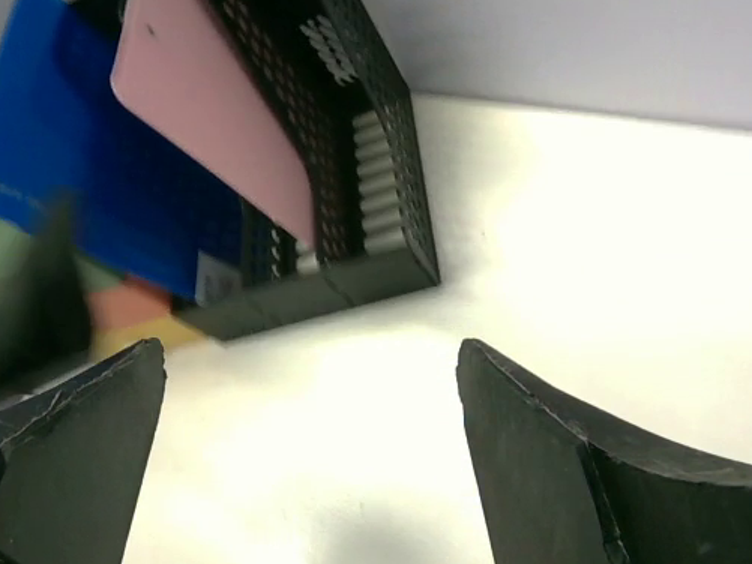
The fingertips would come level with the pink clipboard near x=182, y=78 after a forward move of 29.9 centimetres.
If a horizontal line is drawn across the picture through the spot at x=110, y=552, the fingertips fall above it.
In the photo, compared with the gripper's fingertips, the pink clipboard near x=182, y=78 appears higher.
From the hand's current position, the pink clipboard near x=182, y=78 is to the left.
